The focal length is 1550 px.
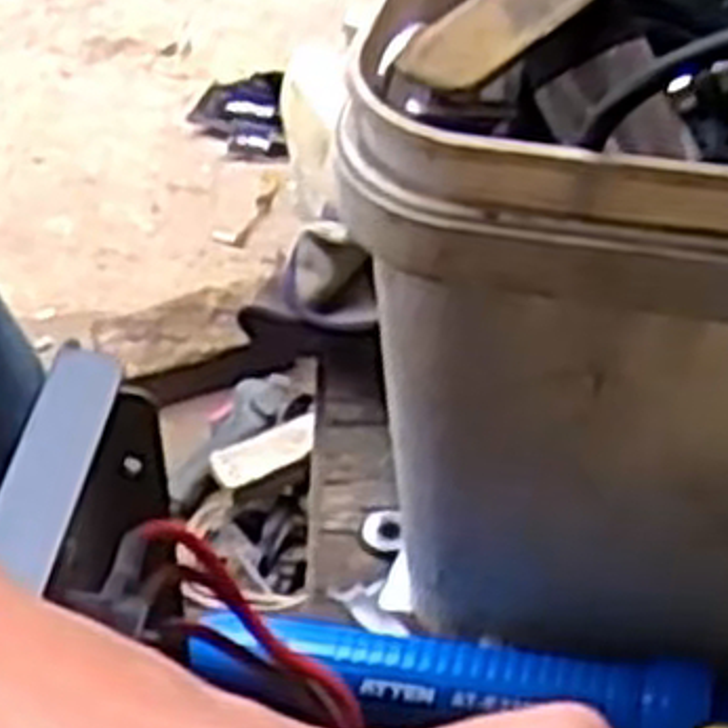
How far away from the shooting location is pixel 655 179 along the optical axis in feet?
1.03

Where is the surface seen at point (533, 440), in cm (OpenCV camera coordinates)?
(4.3, 1.9, 39.0)

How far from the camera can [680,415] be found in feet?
1.20

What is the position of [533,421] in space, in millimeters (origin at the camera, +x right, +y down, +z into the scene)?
(42, 14, 383)

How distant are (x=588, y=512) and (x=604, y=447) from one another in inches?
1.16

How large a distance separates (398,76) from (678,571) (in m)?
0.17

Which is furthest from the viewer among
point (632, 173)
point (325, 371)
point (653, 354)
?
point (325, 371)

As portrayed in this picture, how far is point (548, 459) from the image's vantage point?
395 mm

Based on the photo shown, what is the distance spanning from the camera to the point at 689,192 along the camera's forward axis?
31.5 centimetres

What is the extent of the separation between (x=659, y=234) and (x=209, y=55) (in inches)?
88.57

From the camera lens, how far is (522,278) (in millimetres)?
340

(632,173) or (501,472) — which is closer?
(632,173)

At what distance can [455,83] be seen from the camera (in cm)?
33.7

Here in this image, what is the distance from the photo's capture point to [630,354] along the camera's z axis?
35.2 cm

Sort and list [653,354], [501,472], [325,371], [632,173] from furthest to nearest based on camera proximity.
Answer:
1. [325,371]
2. [501,472]
3. [653,354]
4. [632,173]

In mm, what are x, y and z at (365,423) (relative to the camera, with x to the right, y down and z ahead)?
(0, 21, 545)

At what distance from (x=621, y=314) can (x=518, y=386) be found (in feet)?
0.14

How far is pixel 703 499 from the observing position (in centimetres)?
38.7

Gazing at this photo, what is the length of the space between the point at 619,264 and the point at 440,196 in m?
0.04

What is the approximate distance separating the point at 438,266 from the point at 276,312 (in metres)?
0.22

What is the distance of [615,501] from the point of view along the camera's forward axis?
1.305 ft

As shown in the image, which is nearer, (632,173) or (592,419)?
(632,173)
